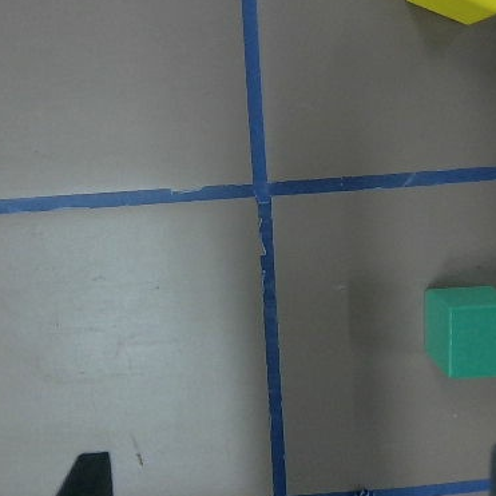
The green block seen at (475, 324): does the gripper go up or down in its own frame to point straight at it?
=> down
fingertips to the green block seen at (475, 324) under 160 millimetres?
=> no
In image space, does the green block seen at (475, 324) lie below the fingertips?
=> no
